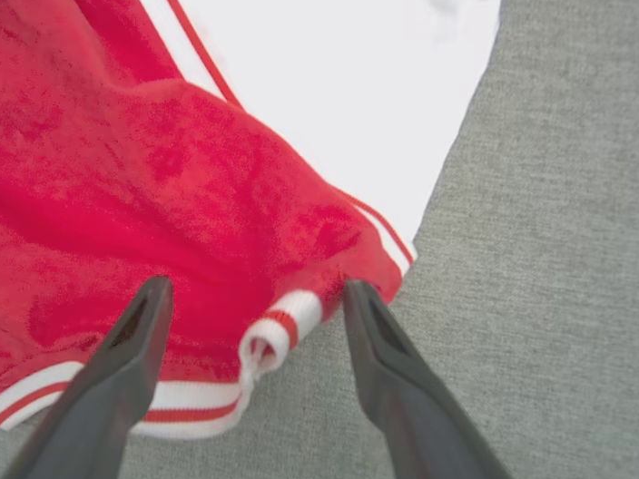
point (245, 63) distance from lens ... 16.7 centimeters
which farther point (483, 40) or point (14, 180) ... point (483, 40)
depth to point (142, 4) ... 15.4 centimeters
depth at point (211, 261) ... 15.1 centimeters
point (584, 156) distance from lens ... 17.2 centimeters
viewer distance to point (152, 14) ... 15.5 centimeters
